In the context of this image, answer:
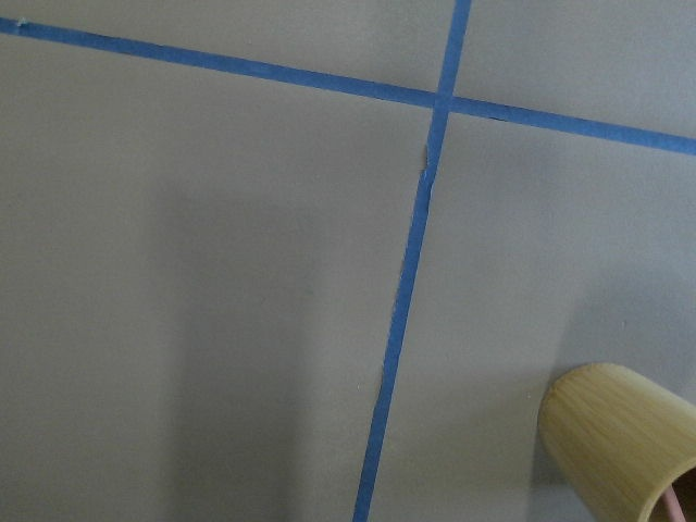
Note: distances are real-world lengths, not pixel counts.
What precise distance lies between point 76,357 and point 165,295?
77 millimetres

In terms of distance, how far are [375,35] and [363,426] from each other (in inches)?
10.19

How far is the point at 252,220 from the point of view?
335 mm

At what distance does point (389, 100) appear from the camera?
0.327 meters

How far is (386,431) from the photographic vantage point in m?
0.340

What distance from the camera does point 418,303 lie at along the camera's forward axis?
0.334 meters

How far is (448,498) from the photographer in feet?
1.119

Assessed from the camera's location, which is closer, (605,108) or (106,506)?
(605,108)

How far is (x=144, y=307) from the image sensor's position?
1.120 feet

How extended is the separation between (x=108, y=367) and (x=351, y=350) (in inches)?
6.60

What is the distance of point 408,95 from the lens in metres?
0.327

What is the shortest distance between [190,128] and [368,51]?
127 mm

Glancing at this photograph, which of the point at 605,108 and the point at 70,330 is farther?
the point at 70,330

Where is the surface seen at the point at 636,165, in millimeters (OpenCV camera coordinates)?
(185, -60, 324)

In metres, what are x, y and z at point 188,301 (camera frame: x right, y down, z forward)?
(-0.109, 0.029, 0.340)

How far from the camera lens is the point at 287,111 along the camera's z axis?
33.0 centimetres

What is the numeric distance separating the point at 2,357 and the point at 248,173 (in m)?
0.214

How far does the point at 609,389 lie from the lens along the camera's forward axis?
0.292 metres

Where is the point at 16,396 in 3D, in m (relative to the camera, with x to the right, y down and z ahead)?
(-0.231, 0.095, 0.348)

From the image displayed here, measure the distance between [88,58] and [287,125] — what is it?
0.140 m

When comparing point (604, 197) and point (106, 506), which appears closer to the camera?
point (604, 197)
